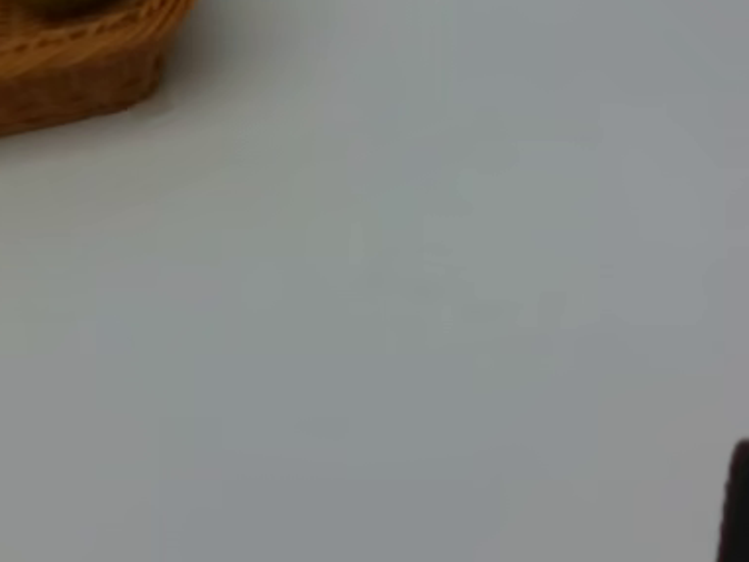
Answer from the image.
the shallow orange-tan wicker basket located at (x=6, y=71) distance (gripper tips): 39.5cm
